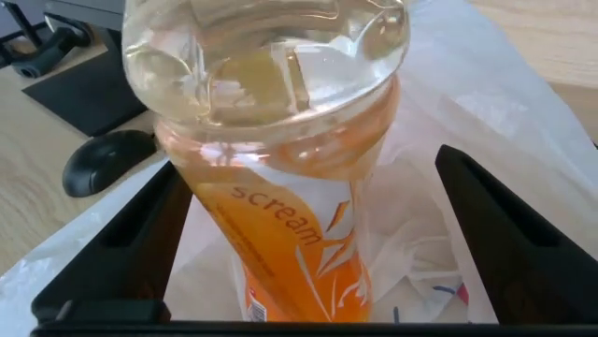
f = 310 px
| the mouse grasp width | 4.7 cm |
